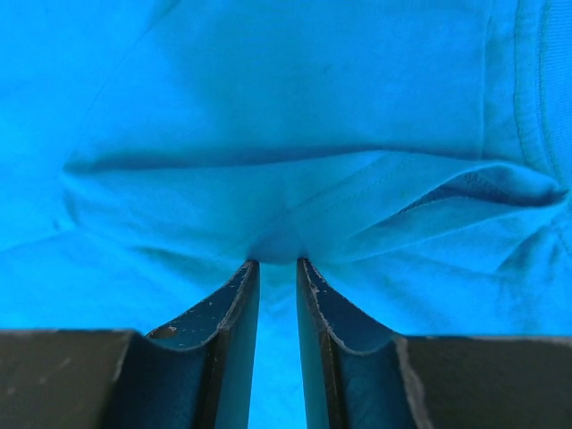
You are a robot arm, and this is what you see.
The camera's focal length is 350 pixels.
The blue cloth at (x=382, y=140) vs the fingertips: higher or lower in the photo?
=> Higher.
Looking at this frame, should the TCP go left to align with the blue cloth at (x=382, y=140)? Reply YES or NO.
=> NO.
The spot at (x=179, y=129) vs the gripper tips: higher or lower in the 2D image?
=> Higher.
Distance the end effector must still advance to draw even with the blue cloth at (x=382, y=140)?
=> About 24 mm.
